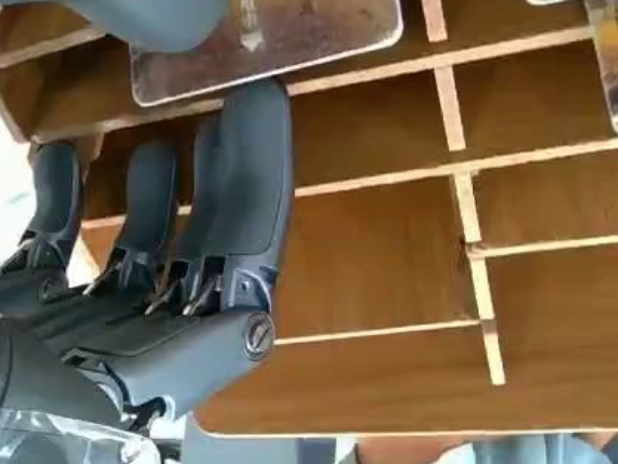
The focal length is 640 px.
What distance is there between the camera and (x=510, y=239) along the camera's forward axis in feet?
0.538

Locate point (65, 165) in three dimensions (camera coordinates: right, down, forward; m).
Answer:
(-0.062, -0.017, 0.156)

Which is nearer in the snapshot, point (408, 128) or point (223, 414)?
point (408, 128)

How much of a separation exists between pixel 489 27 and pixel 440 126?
2.9 centimetres

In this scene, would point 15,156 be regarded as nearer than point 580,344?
No

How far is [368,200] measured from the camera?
0.681 ft

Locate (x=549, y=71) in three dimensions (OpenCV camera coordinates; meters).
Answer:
(0.054, -0.037, 0.155)

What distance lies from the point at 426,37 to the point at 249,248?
0.057 m

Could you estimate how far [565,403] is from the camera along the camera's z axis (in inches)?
7.59

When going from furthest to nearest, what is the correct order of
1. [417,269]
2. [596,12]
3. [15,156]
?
1. [15,156]
2. [417,269]
3. [596,12]

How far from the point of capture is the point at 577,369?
0.643 ft

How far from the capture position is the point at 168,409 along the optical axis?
110 millimetres

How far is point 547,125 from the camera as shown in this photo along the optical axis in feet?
0.487

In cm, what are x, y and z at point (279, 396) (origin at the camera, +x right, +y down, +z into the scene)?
(-1.1, 5.5, 22.1)

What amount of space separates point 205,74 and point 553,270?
0.132 metres

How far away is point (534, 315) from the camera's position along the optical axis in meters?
0.207

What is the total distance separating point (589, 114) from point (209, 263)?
0.088 meters

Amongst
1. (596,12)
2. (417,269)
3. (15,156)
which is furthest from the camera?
(15,156)

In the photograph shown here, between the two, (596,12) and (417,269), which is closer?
(596,12)

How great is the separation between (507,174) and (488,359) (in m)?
0.055

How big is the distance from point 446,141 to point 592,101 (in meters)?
0.031

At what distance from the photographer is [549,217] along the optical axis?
164 mm

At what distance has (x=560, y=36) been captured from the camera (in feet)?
0.425
